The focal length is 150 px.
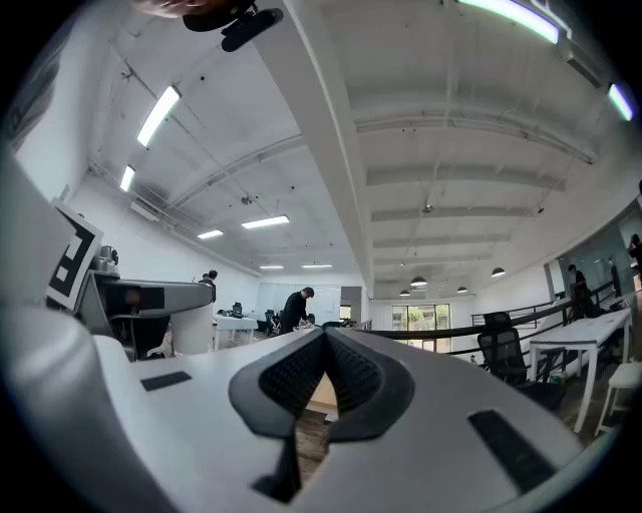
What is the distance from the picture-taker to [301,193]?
3.57 m

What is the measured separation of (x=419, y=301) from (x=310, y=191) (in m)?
7.92

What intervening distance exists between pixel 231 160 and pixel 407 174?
11.275 ft

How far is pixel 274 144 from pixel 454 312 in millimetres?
10475

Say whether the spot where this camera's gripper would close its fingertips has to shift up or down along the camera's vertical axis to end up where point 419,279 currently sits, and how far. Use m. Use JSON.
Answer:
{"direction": "down", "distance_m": 0.737}

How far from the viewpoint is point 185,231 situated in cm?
462.9

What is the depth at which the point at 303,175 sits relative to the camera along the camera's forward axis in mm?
3028

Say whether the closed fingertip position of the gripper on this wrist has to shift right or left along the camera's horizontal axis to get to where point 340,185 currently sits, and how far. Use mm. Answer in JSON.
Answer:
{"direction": "right", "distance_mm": 152}

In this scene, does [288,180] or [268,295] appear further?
[268,295]

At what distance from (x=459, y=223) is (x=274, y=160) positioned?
5562 mm

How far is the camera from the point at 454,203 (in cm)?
322.8

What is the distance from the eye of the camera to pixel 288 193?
3578mm

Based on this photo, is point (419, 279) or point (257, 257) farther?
point (257, 257)

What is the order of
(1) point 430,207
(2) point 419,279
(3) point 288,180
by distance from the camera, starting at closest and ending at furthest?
(1) point 430,207
(3) point 288,180
(2) point 419,279

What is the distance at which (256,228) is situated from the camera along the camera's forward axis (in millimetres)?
5297

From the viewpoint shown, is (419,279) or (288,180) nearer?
(288,180)

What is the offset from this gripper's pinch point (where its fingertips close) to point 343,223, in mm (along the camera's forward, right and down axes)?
(1630, 241, -419)

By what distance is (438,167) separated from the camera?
2.35 m

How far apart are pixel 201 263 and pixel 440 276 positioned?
39.230 ft

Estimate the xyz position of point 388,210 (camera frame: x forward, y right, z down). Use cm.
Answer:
(396.9, 182.7, -124.5)

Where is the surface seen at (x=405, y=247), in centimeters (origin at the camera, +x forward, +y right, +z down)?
(541.3, 316.4, -28.0)

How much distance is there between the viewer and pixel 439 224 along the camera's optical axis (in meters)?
4.10

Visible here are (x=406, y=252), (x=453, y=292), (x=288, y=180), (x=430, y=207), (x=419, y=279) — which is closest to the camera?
(x=430, y=207)

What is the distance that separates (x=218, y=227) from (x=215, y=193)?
2.19 metres

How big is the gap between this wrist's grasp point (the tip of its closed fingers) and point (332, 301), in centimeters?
683.5

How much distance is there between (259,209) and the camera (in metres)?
4.22

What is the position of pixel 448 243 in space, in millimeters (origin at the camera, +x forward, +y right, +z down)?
(4663, 4629, -417)
